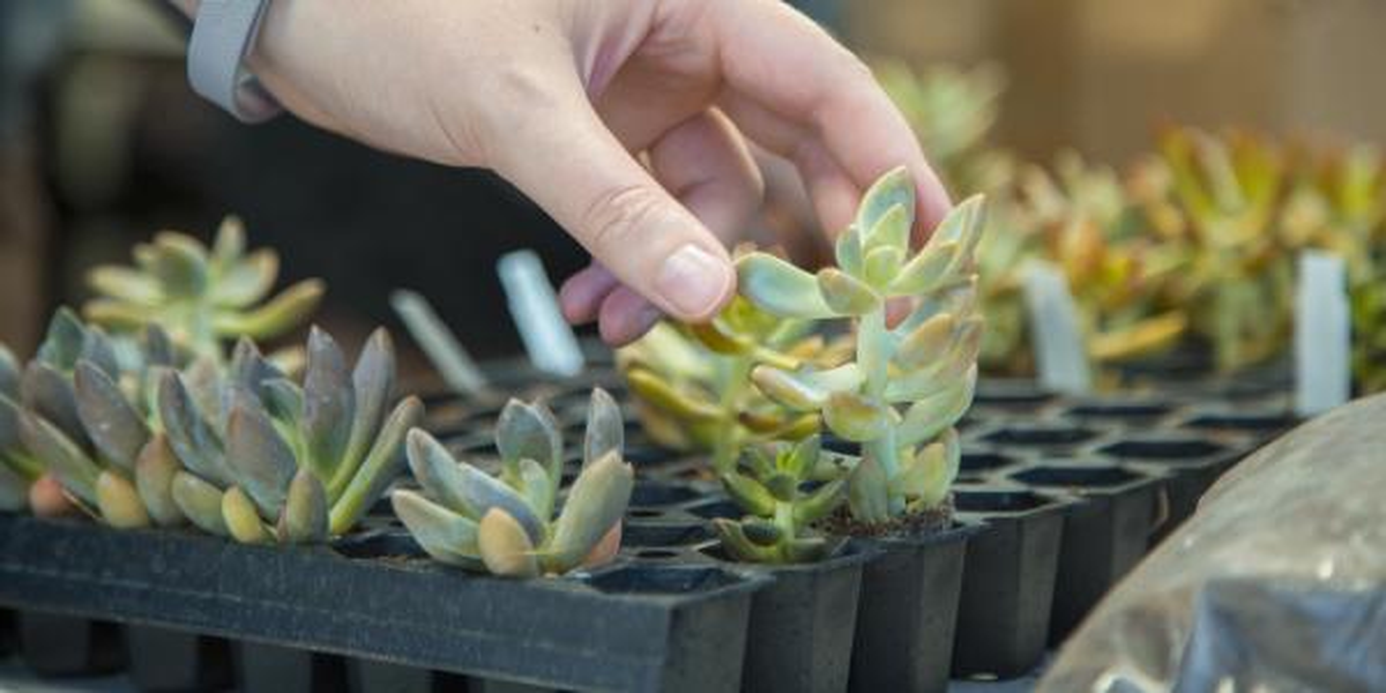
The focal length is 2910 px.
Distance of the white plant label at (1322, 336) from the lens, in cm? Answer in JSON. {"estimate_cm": 98.6}
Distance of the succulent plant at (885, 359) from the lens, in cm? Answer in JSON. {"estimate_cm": 78.0}
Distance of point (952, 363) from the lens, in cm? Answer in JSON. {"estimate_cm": 77.8}
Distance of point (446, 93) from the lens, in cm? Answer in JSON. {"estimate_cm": 81.2}
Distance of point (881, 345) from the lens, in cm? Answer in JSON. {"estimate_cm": 77.8}
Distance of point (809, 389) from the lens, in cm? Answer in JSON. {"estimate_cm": 76.9}
